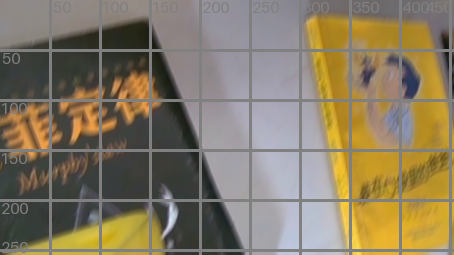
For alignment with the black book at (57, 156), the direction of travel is left.
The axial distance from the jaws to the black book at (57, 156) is 13.5 centimeters.
